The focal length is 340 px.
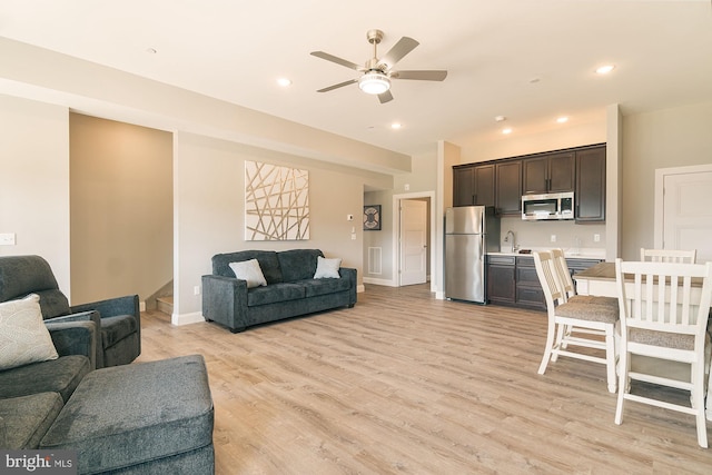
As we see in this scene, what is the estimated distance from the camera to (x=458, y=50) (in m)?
3.05

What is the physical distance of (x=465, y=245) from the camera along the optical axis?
5.73 metres

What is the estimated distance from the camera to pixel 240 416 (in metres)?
2.15

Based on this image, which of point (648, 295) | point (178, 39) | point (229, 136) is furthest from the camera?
point (229, 136)

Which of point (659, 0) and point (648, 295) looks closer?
point (648, 295)

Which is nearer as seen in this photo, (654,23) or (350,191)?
(654,23)

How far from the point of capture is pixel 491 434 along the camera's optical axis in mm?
1948

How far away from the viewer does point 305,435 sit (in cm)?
195

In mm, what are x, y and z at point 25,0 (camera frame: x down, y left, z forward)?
(-1686, 2355, 2393)

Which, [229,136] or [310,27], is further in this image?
[229,136]

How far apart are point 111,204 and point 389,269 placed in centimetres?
525

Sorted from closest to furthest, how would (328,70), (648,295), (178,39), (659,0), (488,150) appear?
1. (648,295)
2. (659,0)
3. (178,39)
4. (328,70)
5. (488,150)

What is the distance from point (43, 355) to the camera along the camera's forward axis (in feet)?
6.03

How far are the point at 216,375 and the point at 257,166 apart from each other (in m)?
3.24

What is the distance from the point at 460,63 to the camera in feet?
10.8

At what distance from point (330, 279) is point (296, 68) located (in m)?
2.92

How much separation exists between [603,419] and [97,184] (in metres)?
6.07

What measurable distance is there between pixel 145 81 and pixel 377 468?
164 inches

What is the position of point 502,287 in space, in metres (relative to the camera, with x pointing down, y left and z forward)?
(0.81, -2.37, 5.45)

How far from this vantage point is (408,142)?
6246mm

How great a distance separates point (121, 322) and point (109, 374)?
1.12 metres

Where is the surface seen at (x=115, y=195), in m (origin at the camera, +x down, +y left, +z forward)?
(-0.61, 3.49, 4.88)

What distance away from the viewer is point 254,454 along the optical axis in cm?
179
